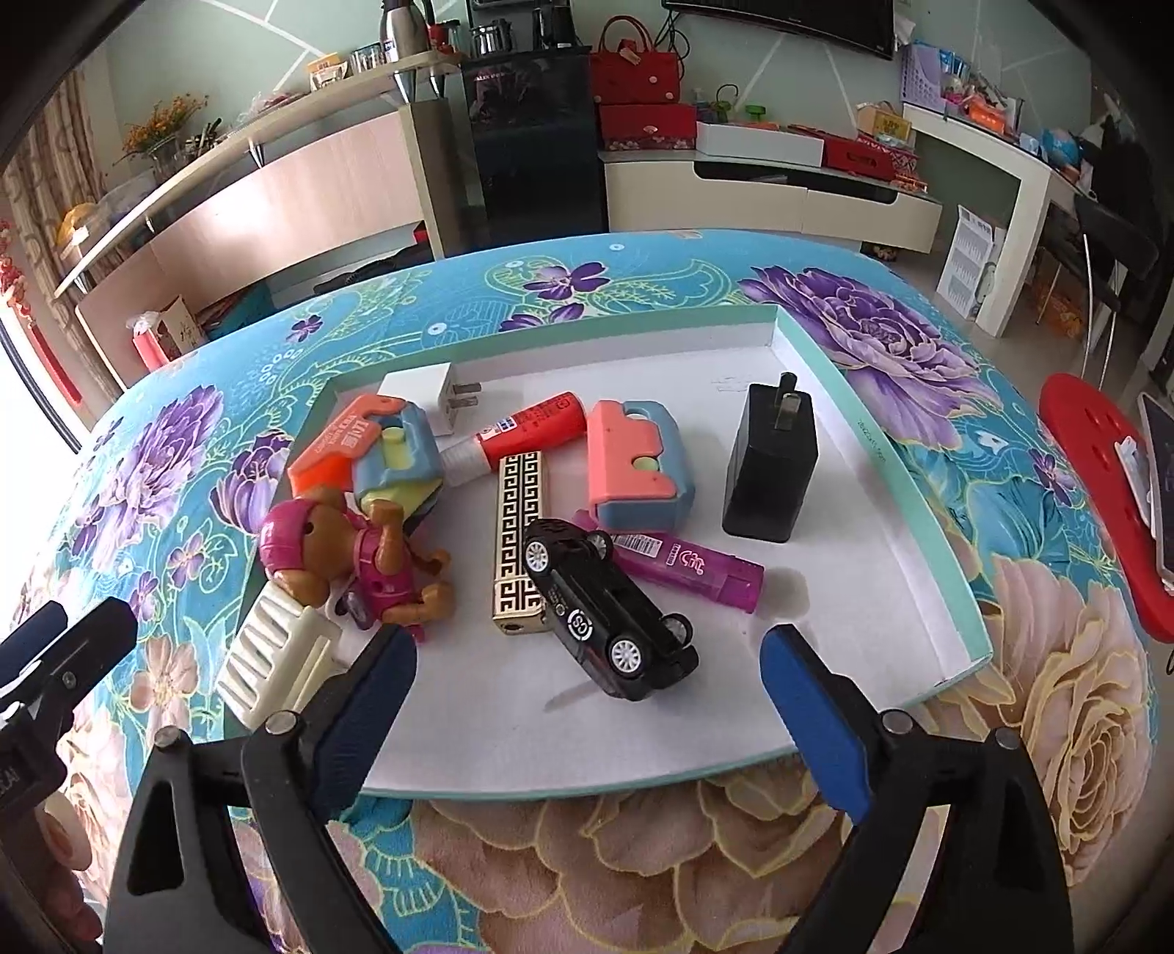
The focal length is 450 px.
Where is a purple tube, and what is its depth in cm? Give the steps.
Position in the image: (662, 558)
Edge pixels: (614, 543), (761, 590)
Size in the image = sqrt((761 - 614)^2 + (590 - 543)^2) = 154 px
Real size ≈ 5.8 cm
Distance from the camera = focal length * real size / size in the image = 450 * 5.8 / 154 = 16.9 cm
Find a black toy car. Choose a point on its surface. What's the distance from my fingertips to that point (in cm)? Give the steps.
Where the fingertips would meet: at (588, 628), depth ≈ 12.9 cm
Black toy car: at (629, 647), depth ≈ 12.4 cm
Ahead = object depth - fingertip depth = 12.4 - 12.9 = -0.5 cm
Right of the fingertips ≈ 1.2 cm
Down from the fingertips ≈ 0.4 cm
Straight-line distance = sqrt(ahead^2 + right^2 + down^2) = sqrt((-0.5)^2 + 1.2^2 + 0.4^2) = 1.4 cm
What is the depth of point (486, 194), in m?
0.99
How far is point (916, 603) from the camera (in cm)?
15.1
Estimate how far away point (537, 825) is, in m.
0.12
